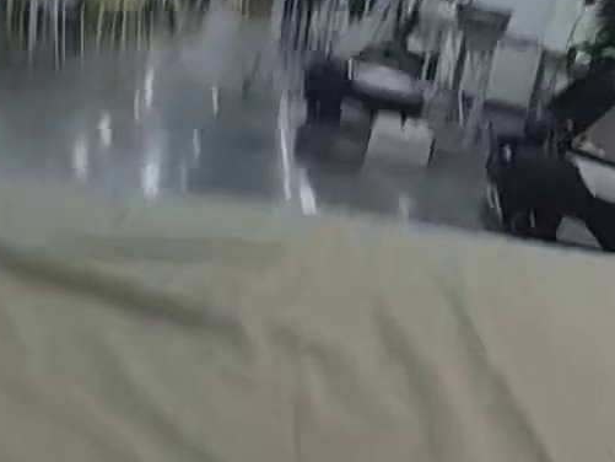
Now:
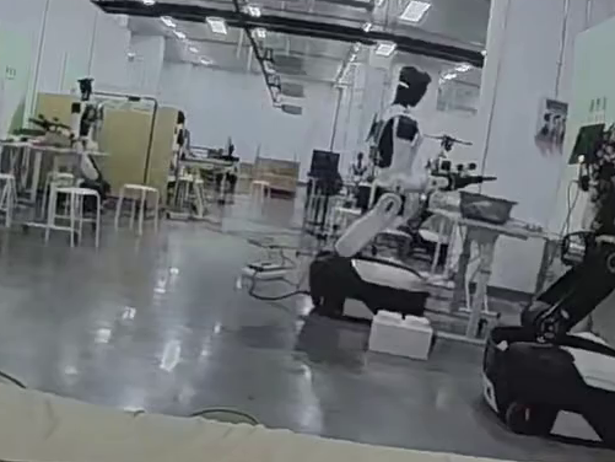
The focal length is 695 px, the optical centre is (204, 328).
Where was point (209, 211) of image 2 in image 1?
[187, 26]
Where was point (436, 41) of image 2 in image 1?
out of view
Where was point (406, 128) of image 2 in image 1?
out of view
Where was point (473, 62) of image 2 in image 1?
out of view
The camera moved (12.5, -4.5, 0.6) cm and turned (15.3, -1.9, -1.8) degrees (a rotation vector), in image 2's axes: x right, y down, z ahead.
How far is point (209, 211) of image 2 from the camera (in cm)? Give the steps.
Match in image 1: (187, 26)
Lens distortion: too large to triangulate
Depth ≈ 670.9 cm
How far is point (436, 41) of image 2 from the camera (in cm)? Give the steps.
Match in image 1: out of view, so can't triangulate
Depth ≈ 647.0 cm
